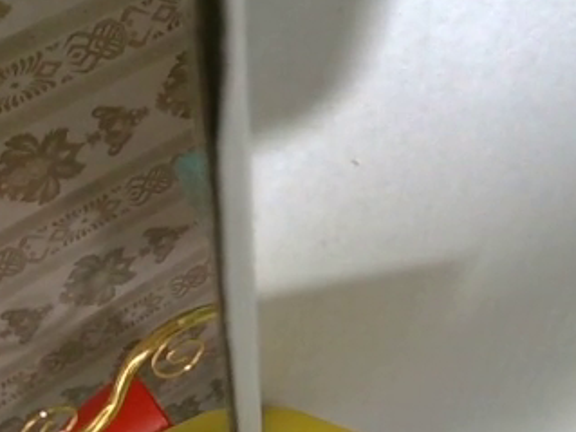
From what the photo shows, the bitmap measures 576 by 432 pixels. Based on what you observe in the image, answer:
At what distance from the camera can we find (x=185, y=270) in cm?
66.8

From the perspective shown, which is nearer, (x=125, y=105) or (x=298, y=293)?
(x=298, y=293)

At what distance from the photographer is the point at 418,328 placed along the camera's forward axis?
0.11 m

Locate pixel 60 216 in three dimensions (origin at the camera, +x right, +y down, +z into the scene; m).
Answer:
(-0.177, 0.000, 0.540)

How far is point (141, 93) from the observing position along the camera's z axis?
511 mm

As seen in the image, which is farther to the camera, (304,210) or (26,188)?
(26,188)

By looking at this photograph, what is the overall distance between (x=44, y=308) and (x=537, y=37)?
1.847 feet

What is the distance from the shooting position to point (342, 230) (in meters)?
0.10

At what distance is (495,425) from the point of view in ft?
0.47

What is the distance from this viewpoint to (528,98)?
9.7 centimetres

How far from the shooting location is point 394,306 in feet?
0.36

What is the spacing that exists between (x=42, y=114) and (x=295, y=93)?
0.43 m

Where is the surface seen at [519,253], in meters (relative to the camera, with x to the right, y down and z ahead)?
(0.036, 0.006, 0.114)

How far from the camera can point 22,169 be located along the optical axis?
1.617 ft

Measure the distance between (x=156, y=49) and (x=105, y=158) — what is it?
94 mm

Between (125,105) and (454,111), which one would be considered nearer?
(454,111)

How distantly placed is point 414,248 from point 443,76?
2.7 cm

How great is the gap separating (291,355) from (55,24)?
1.292ft

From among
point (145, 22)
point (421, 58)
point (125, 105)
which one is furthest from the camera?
point (125, 105)

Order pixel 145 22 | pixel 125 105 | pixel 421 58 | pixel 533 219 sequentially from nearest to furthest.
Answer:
pixel 421 58, pixel 533 219, pixel 145 22, pixel 125 105

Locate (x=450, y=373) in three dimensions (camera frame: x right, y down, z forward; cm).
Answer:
(2.8, 2.7, 12.5)

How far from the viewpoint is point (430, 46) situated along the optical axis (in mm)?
87

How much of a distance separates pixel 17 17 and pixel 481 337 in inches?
15.24
